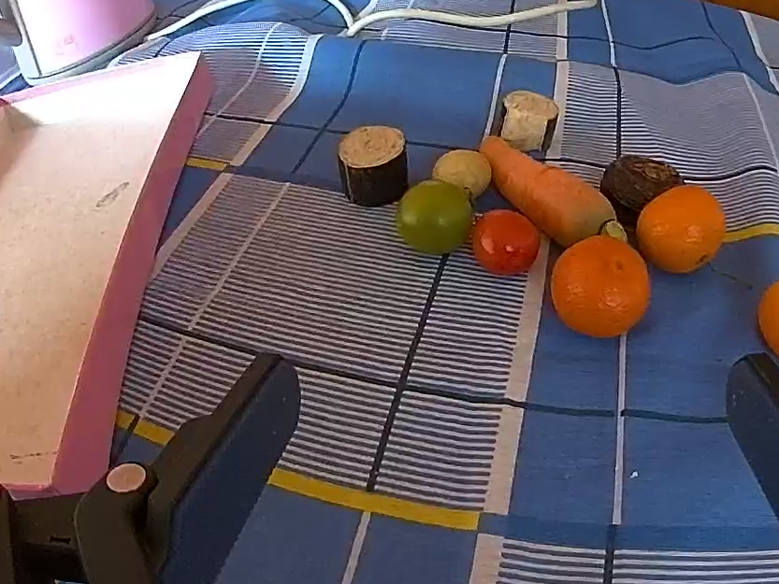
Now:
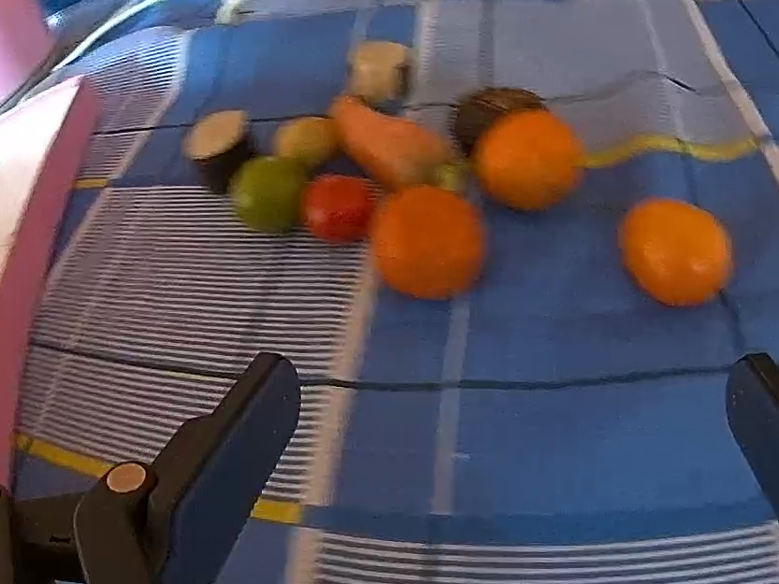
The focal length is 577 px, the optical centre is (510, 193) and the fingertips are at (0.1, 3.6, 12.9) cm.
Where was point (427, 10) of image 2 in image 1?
[562, 69]
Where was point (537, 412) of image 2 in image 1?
[693, 441]
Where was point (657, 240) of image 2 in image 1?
out of view
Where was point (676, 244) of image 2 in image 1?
out of view
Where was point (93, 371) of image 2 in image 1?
[218, 358]
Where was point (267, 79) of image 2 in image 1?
[404, 102]
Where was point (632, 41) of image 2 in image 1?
[747, 135]
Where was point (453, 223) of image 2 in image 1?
[635, 276]
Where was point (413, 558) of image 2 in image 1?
[593, 562]
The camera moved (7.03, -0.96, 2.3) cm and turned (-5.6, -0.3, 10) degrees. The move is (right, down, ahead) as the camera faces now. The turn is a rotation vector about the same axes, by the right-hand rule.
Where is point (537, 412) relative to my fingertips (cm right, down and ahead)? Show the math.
Same point in image 1: (693, 441)
Lens distortion: too large to triangulate
Estimated depth ≈ 16.6 cm
Right of the camera ≈ 0.8 cm
Down from the camera ≈ 6.7 cm
Offset = (right, down, depth) - fingertips = (0.8, 6.7, 16.6) - (0.1, 3.6, 12.9) = (0.7, 3.1, 3.7) cm
Would the fingertips close on that exact spot? no
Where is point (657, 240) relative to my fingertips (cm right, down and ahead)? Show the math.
Same point in image 1: out of view, so can't triangulate
Estimated depth ≈ 18.6 cm
Right of the camera ≈ 4.9 cm
Down from the camera ≈ 1.6 cm
Offset = (right, down, depth) - fingertips = (4.9, 1.6, 18.6) - (0.1, 3.6, 12.9) = (4.8, -2.0, 5.7) cm
Would the fingertips close on that exact spot? no
